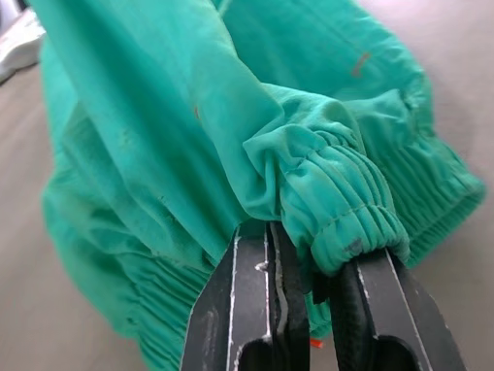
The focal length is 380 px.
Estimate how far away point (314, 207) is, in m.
0.071
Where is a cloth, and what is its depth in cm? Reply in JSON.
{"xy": [223, 95], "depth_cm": 9.2}
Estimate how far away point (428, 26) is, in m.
0.176
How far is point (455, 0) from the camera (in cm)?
17.6
